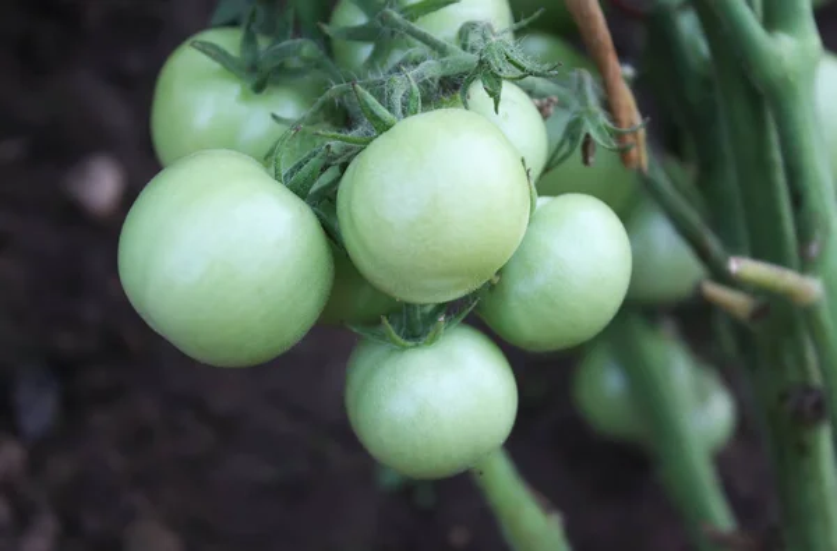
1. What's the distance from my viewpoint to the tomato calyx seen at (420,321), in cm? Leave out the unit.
42.9
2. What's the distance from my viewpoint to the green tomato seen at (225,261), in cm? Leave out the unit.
38.6
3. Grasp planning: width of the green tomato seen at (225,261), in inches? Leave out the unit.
2.4
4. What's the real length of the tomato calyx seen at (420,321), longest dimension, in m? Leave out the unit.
0.044
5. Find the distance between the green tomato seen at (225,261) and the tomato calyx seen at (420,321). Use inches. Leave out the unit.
2.8
